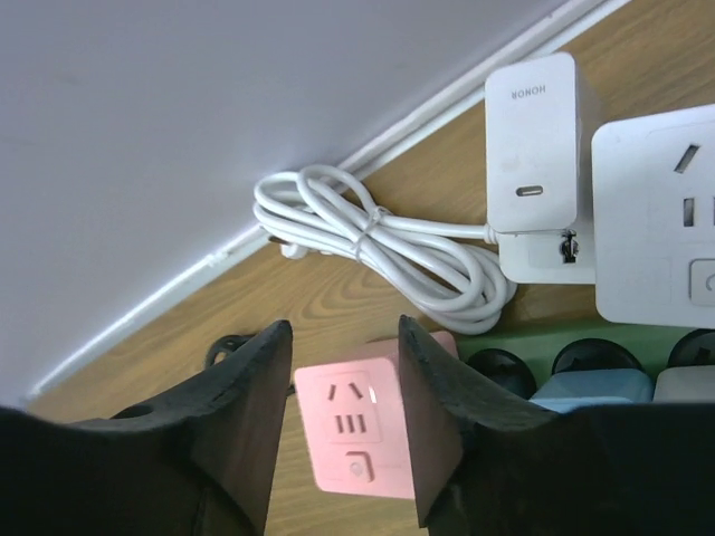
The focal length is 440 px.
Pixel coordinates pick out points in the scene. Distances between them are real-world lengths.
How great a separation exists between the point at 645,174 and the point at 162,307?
0.424 metres

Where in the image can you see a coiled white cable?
(380, 239)

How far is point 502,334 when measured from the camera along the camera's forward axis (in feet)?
0.686

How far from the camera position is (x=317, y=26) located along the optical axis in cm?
16.4

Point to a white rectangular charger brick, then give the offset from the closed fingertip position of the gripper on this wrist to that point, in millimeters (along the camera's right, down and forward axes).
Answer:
[533,139], offset (56, -58, -20)

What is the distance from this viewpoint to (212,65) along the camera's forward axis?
0.163 m

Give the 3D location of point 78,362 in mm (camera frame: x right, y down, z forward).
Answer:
(-360, 117, 561)

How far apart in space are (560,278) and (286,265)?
20.3 cm

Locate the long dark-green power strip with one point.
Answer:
(526, 337)

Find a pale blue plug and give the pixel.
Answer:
[591, 385]

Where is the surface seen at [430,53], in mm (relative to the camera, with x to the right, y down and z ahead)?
(33, -101, 203)

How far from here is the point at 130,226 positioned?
268 millimetres

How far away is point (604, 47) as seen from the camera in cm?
19.6

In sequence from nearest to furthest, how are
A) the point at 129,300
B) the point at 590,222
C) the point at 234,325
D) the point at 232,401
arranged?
the point at 232,401, the point at 590,222, the point at 234,325, the point at 129,300

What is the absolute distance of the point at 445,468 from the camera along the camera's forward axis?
6.1cm

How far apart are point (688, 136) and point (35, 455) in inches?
5.45

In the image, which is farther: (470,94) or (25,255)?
(25,255)

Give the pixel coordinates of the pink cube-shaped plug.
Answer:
(356, 441)

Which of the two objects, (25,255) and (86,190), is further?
(25,255)

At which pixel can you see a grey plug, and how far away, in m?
[685,385], 0.140 m

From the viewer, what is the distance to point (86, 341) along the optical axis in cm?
50.4

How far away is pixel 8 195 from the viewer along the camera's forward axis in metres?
0.196

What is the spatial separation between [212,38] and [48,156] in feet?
0.292
